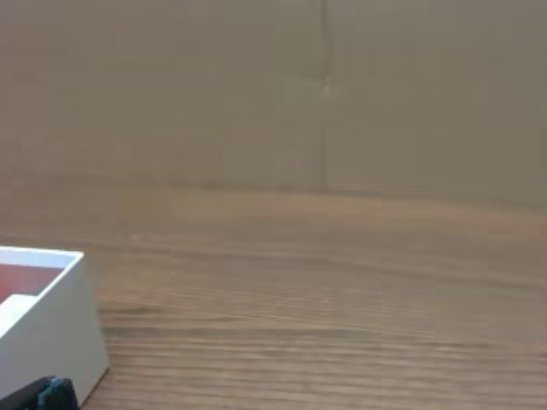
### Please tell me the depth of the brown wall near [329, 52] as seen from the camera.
57.0cm

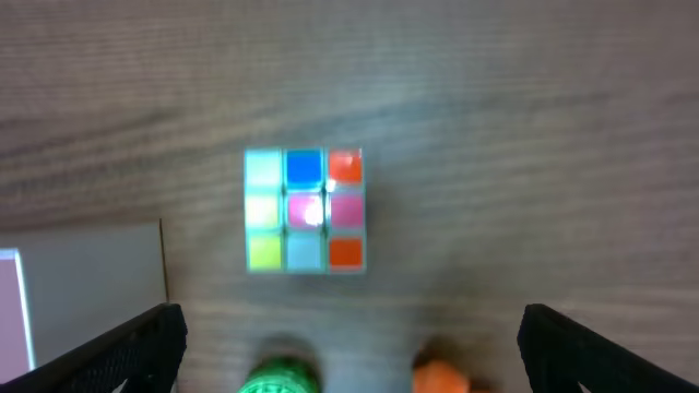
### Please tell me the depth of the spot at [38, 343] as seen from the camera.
13.4cm

